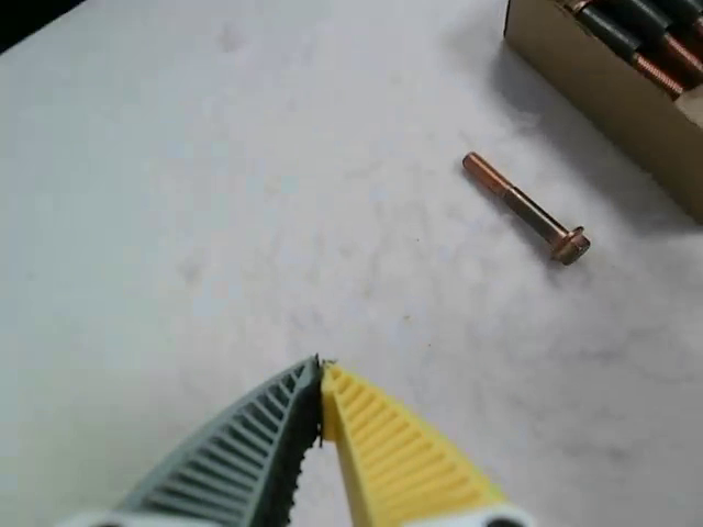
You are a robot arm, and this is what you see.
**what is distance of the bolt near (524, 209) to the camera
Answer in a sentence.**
The bolt near (524, 209) appears at a camera distance of 23.5 centimetres.

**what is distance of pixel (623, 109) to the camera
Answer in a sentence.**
Pixel (623, 109) appears at a camera distance of 22.8 centimetres.

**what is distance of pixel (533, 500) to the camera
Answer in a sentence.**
Pixel (533, 500) appears at a camera distance of 21.1 centimetres.

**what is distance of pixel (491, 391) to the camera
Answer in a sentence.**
Pixel (491, 391) appears at a camera distance of 22.4 centimetres.

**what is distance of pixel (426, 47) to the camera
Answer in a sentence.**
Pixel (426, 47) appears at a camera distance of 27.3 centimetres.

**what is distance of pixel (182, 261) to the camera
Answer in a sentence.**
Pixel (182, 261) appears at a camera distance of 26.8 centimetres.

